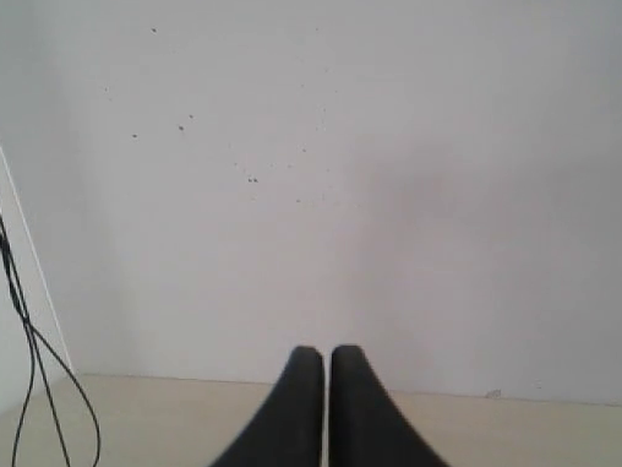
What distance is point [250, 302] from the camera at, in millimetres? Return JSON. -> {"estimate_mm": 881}
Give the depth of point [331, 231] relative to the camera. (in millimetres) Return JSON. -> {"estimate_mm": 782}
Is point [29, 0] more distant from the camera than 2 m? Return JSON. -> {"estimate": false}
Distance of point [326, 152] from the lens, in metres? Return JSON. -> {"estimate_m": 0.745}
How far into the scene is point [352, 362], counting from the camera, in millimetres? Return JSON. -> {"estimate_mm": 108}
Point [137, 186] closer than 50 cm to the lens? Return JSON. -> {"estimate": false}
